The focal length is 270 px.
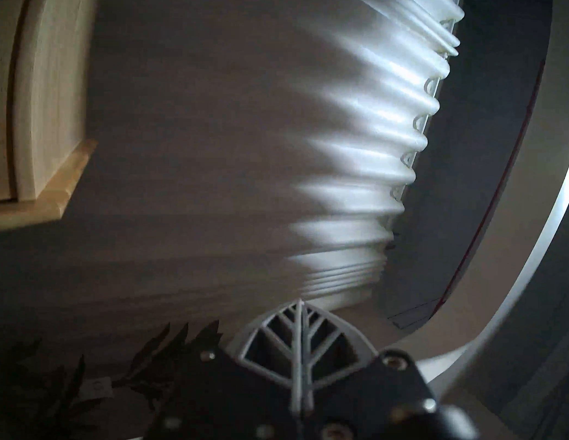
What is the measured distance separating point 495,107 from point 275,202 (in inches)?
109.59

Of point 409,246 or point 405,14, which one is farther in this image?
point 409,246

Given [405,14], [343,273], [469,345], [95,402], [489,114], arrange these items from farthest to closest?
[489,114] → [343,273] → [405,14] → [469,345] → [95,402]

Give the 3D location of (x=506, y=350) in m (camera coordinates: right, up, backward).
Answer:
(2.605, -1.531, -2.565)

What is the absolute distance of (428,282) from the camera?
2885 mm

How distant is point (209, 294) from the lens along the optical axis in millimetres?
1300

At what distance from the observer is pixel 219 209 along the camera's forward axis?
1.156 m

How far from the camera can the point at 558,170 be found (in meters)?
0.760

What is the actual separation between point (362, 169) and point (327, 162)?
0.831 ft

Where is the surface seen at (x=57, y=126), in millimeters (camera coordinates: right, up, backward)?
(-224, 93, -233)

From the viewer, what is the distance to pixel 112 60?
0.776 meters

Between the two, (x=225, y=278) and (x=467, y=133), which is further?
(x=467, y=133)

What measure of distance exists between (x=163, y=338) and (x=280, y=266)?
67.4cm

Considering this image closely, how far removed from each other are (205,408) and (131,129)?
103.7 centimetres

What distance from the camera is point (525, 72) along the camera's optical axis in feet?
7.177

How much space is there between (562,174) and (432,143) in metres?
2.160

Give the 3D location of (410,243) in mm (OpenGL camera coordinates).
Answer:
(1470, -267, -2993)

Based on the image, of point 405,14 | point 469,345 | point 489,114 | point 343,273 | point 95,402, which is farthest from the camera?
point 489,114

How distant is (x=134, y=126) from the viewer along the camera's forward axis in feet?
2.925

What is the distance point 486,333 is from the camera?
108.5 cm

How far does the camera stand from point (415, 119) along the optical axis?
160.9 centimetres

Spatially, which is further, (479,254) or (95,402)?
(479,254)

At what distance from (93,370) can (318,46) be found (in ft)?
5.958
